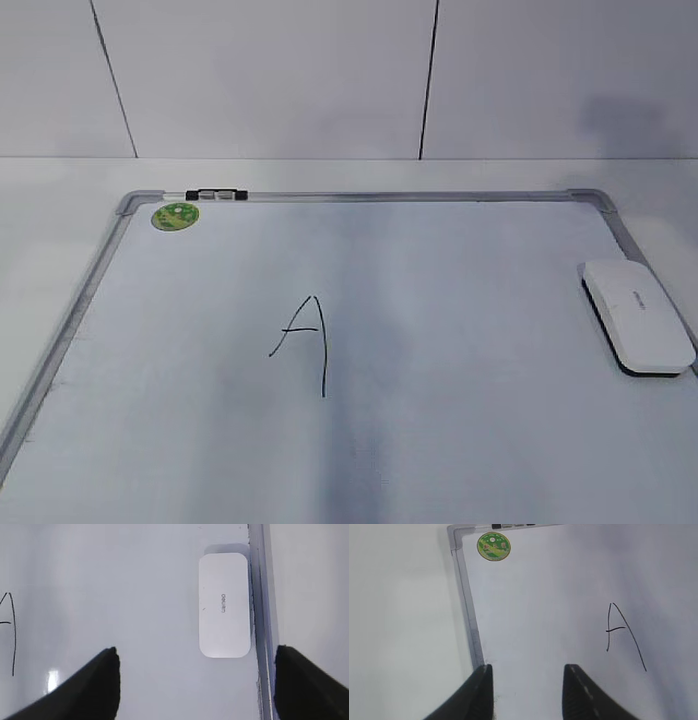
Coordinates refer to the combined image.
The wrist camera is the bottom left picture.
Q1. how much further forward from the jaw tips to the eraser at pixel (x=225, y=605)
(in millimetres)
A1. Close to 241 millimetres.

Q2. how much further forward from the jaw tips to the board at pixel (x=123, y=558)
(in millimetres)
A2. Close to 320 millimetres.

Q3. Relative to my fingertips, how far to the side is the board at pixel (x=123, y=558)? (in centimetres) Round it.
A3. Best guess: 10 centimetres left.

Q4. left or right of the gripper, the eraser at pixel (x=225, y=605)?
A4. Going by the photo, right.

